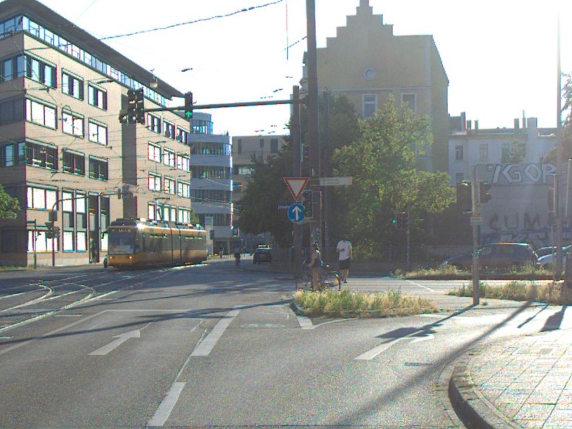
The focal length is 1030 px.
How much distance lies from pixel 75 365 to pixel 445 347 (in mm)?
5755

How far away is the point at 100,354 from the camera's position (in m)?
15.0

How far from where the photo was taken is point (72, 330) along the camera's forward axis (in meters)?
19.3

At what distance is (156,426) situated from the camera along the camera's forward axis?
9122 mm

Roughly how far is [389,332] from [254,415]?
9.12 m

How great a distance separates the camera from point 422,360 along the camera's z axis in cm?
1417

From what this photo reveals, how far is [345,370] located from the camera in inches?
512

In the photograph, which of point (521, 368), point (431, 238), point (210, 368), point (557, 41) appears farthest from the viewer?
point (431, 238)

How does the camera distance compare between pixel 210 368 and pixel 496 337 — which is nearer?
pixel 210 368

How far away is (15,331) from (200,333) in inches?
148

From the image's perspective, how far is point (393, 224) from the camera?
192 feet

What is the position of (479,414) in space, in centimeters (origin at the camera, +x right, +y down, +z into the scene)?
(178, 175, 929)

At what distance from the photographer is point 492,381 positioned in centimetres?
1109

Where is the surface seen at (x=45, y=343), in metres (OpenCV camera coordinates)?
(-3.89, 2.00, 16.77)

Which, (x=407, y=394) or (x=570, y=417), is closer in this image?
(x=570, y=417)

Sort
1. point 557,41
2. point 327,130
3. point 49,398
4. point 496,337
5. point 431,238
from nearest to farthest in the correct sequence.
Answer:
point 49,398 < point 496,337 < point 557,41 < point 431,238 < point 327,130

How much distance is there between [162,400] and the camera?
34.8 feet

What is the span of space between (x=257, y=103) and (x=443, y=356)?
2024cm

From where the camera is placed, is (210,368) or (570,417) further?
(210,368)

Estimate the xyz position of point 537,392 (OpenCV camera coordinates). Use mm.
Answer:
(2500, 1687, 10039)

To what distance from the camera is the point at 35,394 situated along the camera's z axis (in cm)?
1092

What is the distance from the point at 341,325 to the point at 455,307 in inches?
220

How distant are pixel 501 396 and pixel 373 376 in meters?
2.85
